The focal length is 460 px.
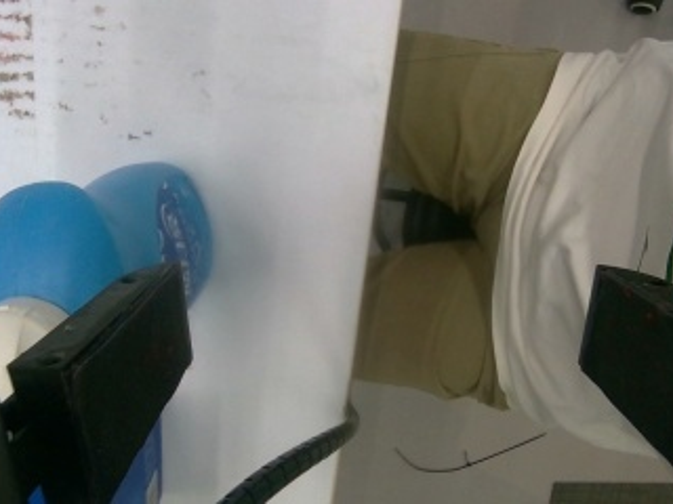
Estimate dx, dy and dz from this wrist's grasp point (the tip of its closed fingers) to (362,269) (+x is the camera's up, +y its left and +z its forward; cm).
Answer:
(-0.5, -0.9, 21.7)

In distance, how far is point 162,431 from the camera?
0.346 meters

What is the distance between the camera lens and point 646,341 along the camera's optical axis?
3.12 inches

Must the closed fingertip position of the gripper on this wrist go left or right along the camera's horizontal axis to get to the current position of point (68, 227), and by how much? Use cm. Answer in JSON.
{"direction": "left", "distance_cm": 10.0}

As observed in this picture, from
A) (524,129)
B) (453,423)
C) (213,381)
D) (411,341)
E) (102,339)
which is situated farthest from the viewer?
(453,423)

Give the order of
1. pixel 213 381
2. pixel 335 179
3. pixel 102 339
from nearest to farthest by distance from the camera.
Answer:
pixel 102 339, pixel 335 179, pixel 213 381

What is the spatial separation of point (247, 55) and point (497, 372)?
1.218 ft

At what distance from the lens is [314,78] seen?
0.298 m

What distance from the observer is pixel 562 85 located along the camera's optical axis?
0.401 metres

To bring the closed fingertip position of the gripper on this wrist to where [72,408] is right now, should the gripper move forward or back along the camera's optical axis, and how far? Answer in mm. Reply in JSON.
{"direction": "back", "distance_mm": 52}

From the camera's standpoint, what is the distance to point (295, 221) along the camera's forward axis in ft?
1.044

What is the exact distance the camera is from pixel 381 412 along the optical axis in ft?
3.665

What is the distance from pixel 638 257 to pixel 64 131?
412mm

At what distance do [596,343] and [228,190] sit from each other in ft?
0.847

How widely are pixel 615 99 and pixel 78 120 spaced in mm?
409

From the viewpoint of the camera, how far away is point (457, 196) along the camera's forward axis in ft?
1.573

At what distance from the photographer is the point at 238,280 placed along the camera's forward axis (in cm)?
32.5

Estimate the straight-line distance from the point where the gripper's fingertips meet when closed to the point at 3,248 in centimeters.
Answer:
12.3

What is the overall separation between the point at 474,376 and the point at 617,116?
0.277 m

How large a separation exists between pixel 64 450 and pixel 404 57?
425mm

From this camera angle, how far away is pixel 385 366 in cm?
48.6

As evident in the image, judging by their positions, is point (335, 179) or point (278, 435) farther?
point (278, 435)

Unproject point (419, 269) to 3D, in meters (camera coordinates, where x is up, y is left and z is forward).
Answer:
(-0.019, -0.089, 0.491)

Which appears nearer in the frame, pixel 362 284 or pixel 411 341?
pixel 362 284

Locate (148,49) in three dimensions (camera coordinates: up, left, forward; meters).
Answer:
(0.127, 0.118, 0.285)

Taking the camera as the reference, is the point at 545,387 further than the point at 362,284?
Yes

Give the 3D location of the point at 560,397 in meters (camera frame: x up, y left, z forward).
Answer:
(-0.137, -0.210, 0.425)
